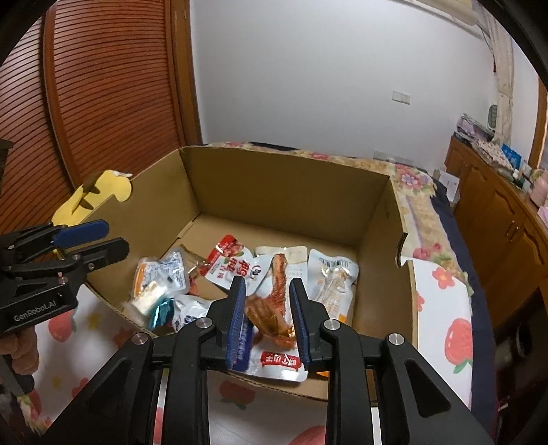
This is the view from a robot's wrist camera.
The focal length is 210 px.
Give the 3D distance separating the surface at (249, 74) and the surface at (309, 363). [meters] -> approx. 2.117 meters
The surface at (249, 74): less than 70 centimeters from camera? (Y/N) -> N
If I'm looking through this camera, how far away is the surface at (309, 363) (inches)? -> approx. 2.5 inches
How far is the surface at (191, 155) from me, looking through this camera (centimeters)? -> approx. 30.0 centimeters
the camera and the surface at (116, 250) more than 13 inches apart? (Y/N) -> N
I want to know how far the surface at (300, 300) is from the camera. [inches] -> approx. 3.7 inches
